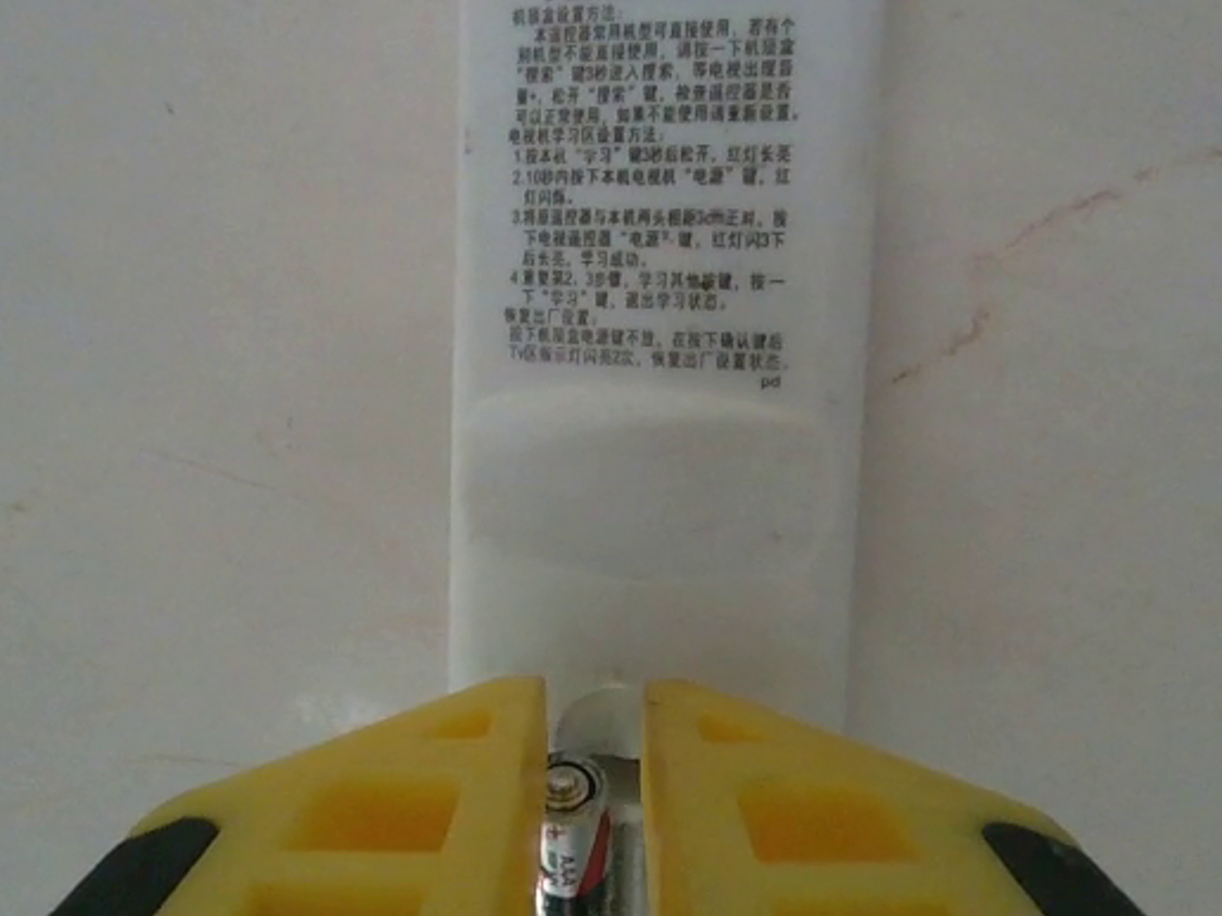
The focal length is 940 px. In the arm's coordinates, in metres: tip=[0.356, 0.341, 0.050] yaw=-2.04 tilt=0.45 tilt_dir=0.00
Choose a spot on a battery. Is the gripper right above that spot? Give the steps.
Battery: pixel (575, 845)
Going straight down, the gripper lands at: (618, 675)
Error right in the image ≈ -0.003 m
Error up in the image ≈ -0.015 m
Image right, in the arm's axes = (cos(yaw), sin(yaw)) = (cos(-2.04), sin(-2.04)) = (-0.452, -0.892)
Image up, in the arm's axes = (-sin(yaw), cos(yaw)) = (0.892, -0.452)
Move = error right × image right + error up × image up = -0.003 × (-0.452, -0.892) + (-0.015) × (0.892, -0.452) = (-0.012, 0.009) m
New position = tip + move = (0.356, 0.341) + (-0.012, 0.009) = (0.344, 0.350) m
Distance to move = √((-0.012)² + 0.009²) = 0.015 m
Lined up (within 0.02 m)? 0.015 < 0.02, so yes
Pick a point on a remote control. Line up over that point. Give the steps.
Remote control: pixel (663, 271)
Going straight down, the gripper lands at: (618, 675)
Error right in the image ≈ 0.004 m
Error up in the image ≈ 0.046 m
Image right, in the arm's axes = (cos(yaw), sin(yaw)) = (cos(-2.04), sin(-2.04)) = (-0.452, -0.892)
Image up, in the arm's axes = (-sin(yaw), cos(yaw)) = (0.892, -0.452)
Move = error right × image right + error up × image up = 0.004 × (-0.452, -0.892) + 0.046 × (0.892, -0.452) = (0.039, -0.024) m
New position = tip + move = (0.356, 0.341) + (0.039, -0.024) = (0.395, 0.317) m
Distance to move = √(0.039² + (-0.024)²) = 0.046 m
Lined up before moving (within 0.02 m)? 0.046 ≥ 0.02, so no
